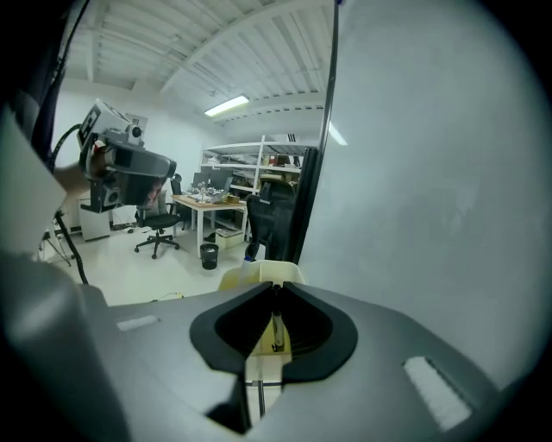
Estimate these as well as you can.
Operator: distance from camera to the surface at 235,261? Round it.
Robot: 6 ft.
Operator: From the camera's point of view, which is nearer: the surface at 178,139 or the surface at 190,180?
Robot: The surface at 178,139.
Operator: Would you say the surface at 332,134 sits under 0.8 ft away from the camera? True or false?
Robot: True.
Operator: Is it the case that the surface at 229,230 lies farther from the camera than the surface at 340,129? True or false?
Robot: True.
